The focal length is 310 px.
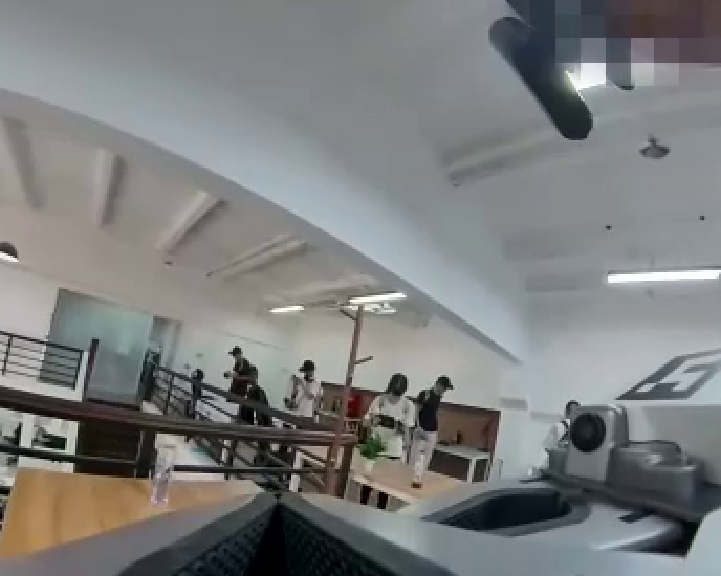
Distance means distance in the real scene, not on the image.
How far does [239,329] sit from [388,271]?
4059 mm

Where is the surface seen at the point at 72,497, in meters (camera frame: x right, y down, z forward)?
(-0.774, 0.573, 0.518)

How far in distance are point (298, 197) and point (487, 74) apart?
157.6 centimetres

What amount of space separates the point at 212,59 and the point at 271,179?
705mm

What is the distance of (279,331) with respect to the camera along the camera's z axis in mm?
5453

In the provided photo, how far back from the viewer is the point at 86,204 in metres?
3.795

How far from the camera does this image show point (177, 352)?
511.2 centimetres

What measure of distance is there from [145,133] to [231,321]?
4.725 m

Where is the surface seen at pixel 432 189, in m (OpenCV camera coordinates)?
(0.603, -0.808, 2.664)

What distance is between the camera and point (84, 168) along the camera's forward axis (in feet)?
10.188

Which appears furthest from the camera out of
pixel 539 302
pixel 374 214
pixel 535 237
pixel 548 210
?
pixel 539 302

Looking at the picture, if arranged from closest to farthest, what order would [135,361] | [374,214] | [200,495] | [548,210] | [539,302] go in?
[200,495] < [374,214] < [548,210] < [539,302] < [135,361]

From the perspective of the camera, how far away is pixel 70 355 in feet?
12.887

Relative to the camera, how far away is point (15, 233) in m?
3.215

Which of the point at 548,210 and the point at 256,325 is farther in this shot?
the point at 256,325

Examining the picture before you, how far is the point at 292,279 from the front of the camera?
5524 millimetres

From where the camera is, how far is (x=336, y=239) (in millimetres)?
1739

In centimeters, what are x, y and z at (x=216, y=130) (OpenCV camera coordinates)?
(-60.6, -73.4, 128.5)

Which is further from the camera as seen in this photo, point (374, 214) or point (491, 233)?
point (491, 233)

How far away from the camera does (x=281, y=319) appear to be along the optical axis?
18.124ft

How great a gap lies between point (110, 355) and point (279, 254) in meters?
3.848

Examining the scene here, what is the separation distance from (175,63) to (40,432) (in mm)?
6308

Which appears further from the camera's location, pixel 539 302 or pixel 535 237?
pixel 539 302
